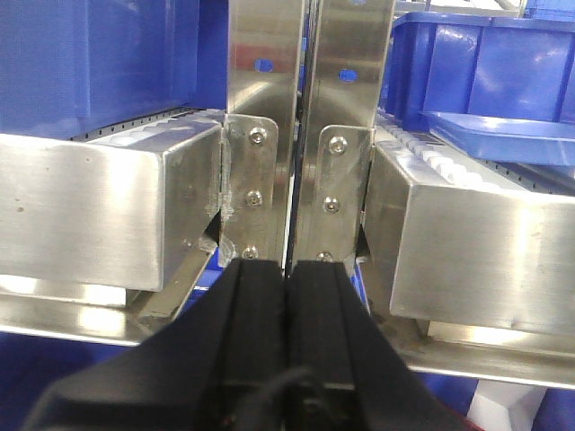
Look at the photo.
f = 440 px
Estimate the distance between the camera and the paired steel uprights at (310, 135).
Around 31.0 cm.
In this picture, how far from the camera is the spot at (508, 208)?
Around 19.7 cm.
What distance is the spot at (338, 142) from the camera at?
Around 30.8 cm.
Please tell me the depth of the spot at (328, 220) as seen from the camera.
Around 32.5 cm.
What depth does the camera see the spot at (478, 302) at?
Around 20.8 cm.
